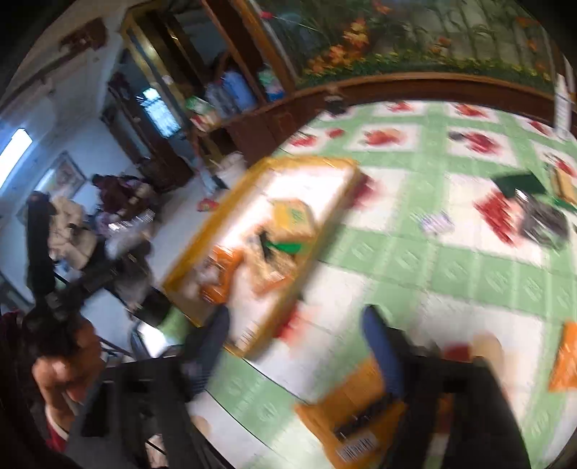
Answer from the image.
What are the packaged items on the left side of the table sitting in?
A shallow tray with a yellowish-brown rim
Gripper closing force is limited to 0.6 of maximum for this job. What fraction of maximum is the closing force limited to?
0.6 of maximum
Straight-line distance, the orange packet @ (x=353, y=415) to the spot at (x=220, y=196)?
2521 mm
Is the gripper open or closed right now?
It is open.
Give me the depth of the spot at (x=181, y=306).
253 mm
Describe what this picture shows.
A tilted camera view shows a gripper over a table with a green and white checked cloth, with a tray of packaged items and several loose packets on it.
Give the depth of the orange packet @ (x=353, y=415) relative to the camera.
128 mm
